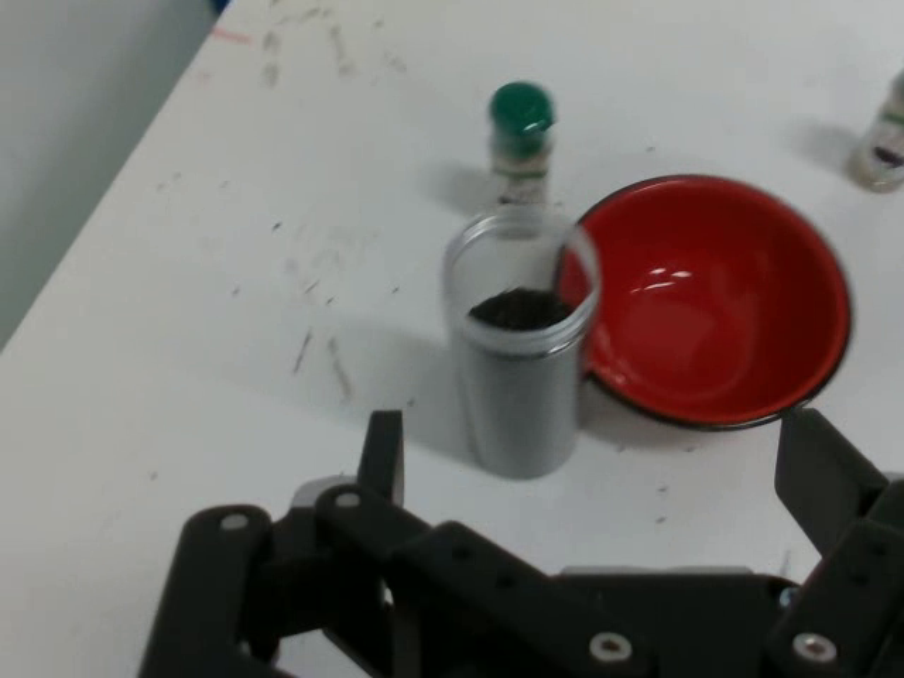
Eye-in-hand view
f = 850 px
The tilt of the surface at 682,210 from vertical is 29°.
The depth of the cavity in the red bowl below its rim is 5.7 cm.
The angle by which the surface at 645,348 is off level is 2°.
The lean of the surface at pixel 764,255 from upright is 29°.
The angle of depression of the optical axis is 64°.
